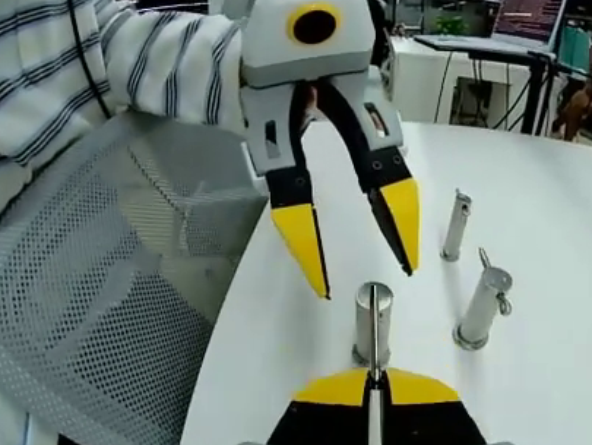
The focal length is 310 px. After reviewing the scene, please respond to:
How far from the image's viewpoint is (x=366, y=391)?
0.287ft

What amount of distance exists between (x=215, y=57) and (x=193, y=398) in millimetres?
263

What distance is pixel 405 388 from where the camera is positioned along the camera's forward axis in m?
0.087

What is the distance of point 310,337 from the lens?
0.691ft

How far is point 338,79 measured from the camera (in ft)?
0.581

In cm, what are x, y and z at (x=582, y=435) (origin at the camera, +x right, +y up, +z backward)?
(17.5, -14.1, -9.7)

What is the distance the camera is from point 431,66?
1648 mm

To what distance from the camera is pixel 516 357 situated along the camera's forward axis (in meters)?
0.162

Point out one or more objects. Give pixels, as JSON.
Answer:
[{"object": "grey mesh chair", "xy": [92, 316]}, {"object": "bare metal pin", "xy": [373, 319]}]

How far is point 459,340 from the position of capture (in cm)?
18.2

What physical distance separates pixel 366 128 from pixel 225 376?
0.184 m

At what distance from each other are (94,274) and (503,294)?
27.1 centimetres

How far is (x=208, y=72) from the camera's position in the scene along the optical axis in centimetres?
24.3

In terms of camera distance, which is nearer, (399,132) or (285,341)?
(399,132)

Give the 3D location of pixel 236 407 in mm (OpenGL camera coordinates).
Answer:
(-44, -117, -173)

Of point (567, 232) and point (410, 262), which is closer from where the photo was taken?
point (410, 262)

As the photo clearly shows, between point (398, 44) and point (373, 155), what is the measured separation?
247.5cm

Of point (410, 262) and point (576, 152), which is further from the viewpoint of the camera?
point (576, 152)
